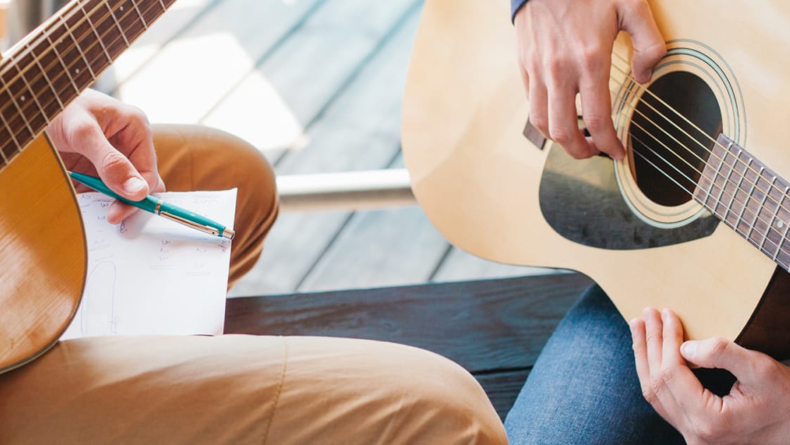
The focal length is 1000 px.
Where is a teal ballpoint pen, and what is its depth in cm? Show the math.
Position in the image: (160, 208)
Edge pixels: (69, 171), (232, 235)
Size in pixels = √((232 - 69)² + (235 - 171)²) = 175 px
True size ≈ 13.6 cm
Distance from the camera = focal length · true size / size in pixels = 1000 · 13.6 / 175 = 77.7 cm
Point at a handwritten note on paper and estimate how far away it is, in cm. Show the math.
Position in the image: (154, 269)
Edge pixels: (61, 337), (232, 224)
Size in pixels = √((232 - 61)² + (337 - 224)²) = 205 px
True size ≈ 15.6 cm
Distance from the camera = focal length · true size / size in pixels = 1000 · 15.6 / 205 = 76.1 cm
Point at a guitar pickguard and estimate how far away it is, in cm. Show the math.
Position in the image: (602, 207)
Edge pixels: (543, 181), (704, 236)
Size in pixels = √((704 - 543)² + (236 - 181)²) = 170 px
True size ≈ 13.9 cm
Distance from the camera = focal length · true size / size in pixels = 1000 · 13.9 / 170 = 81.8 cm
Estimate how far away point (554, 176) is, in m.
0.852
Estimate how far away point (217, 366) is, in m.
0.653
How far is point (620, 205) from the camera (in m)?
0.794
